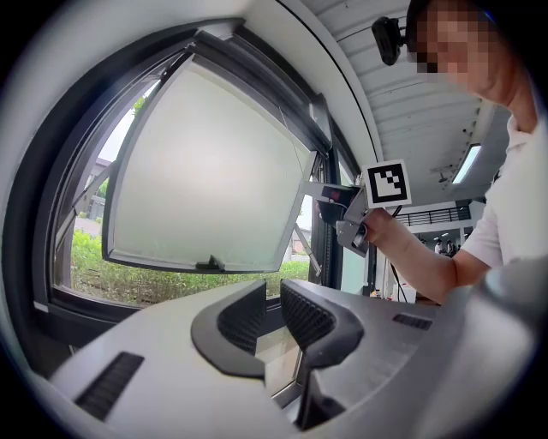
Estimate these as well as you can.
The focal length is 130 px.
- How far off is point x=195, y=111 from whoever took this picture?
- 13.6 inches
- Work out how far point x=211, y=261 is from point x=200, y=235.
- 4.6 inches
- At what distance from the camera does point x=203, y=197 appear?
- 17.6 inches
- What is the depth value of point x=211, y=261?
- 19.3 inches
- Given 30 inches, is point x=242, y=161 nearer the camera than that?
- yes
